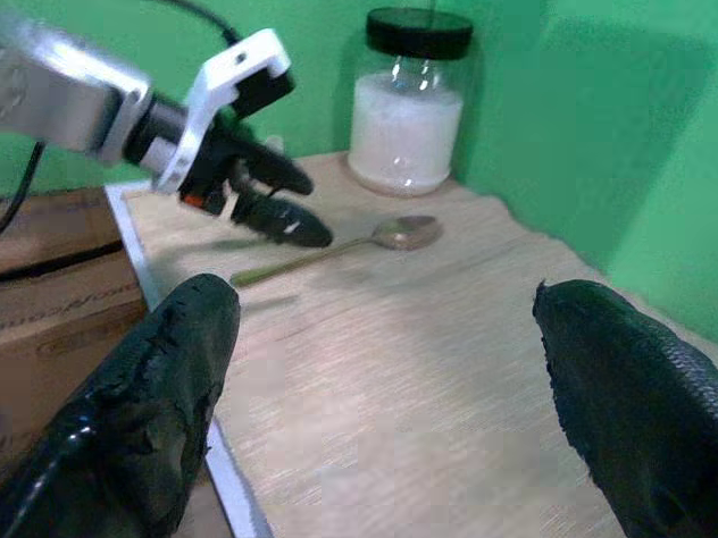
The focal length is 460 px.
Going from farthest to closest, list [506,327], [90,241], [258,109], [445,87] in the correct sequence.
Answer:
1. [90,241]
2. [445,87]
3. [506,327]
4. [258,109]

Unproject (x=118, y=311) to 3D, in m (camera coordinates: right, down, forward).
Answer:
(-0.295, 0.052, 0.559)

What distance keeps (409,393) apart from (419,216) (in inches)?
7.88

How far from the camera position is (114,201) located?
44.3cm

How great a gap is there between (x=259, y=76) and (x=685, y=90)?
11.04 inches

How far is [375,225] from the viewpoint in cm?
43.5

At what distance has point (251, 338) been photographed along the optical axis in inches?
12.36

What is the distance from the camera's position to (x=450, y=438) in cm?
26.3

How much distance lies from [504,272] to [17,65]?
0.347m

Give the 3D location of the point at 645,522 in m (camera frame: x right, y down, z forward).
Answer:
(0.042, 0.037, 0.067)

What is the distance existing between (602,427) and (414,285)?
291 mm

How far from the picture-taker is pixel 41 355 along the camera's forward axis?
534mm

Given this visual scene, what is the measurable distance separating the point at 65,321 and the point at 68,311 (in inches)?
0.69

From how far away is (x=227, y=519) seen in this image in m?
0.229

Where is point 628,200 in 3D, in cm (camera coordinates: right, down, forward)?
(21.1, -5.4, 35.7)

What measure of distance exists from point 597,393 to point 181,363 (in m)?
0.068

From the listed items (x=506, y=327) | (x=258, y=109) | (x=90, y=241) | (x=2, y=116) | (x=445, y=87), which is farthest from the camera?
(x=90, y=241)

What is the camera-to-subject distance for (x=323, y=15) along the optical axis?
17.85 inches

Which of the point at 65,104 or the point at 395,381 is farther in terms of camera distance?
the point at 395,381

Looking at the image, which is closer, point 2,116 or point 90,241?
point 2,116

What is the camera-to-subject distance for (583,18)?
0.354 meters

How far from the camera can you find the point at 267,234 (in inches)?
11.85
